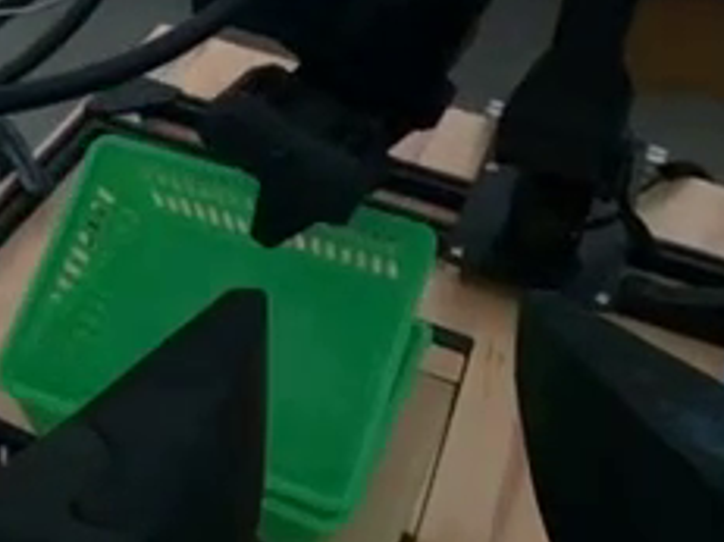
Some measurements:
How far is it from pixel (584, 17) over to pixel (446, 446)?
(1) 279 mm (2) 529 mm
1
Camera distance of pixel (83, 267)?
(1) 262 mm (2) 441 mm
2
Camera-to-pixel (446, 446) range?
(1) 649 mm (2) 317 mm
1
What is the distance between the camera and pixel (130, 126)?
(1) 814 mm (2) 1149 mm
1
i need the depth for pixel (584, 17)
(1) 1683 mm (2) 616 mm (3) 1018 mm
2
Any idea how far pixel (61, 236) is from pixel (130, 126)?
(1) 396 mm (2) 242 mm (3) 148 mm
1
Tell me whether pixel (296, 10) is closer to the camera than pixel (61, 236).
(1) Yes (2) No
1
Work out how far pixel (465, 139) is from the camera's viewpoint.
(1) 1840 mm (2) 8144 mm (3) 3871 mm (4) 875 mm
4
